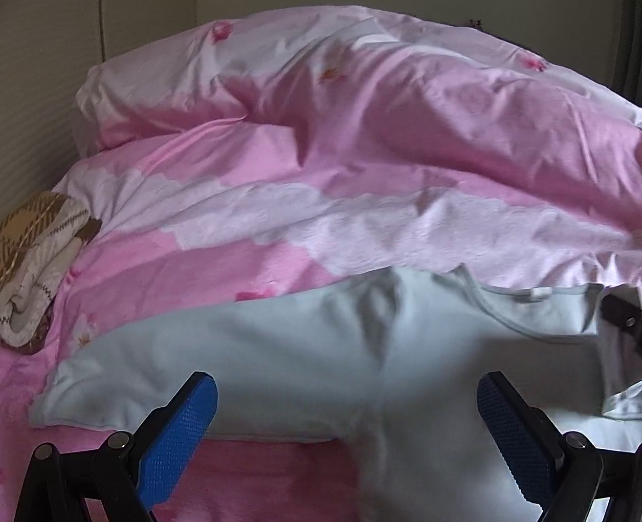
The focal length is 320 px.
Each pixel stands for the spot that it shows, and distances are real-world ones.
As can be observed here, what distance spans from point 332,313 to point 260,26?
0.54 m

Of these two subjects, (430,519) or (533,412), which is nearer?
(533,412)

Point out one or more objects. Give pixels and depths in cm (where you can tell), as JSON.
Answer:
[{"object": "pale blue shirt", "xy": [269, 347], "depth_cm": 21.6}, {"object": "heaped pink duvet", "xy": [376, 142], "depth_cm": 40.6}, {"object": "folded brown plaid cloth", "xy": [23, 265]}, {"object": "bed", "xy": [3, 398]}]

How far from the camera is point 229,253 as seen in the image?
0.905 feet

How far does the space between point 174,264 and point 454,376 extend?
251 millimetres

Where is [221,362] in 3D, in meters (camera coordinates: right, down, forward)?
(-0.071, 0.070, 0.205)

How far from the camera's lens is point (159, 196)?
0.37 m

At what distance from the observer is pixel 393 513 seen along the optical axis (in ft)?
0.43

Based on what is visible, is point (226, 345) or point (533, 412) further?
point (226, 345)

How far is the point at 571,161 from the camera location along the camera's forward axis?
28.5 centimetres

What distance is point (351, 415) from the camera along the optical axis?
18.2 cm

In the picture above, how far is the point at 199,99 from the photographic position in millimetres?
466

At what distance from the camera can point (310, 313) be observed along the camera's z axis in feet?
0.79

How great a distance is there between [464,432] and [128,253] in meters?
0.34

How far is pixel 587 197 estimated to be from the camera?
0.929 feet

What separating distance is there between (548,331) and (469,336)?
0.08 m

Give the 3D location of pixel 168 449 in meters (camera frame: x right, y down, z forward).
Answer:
(-0.045, 0.052, 0.070)
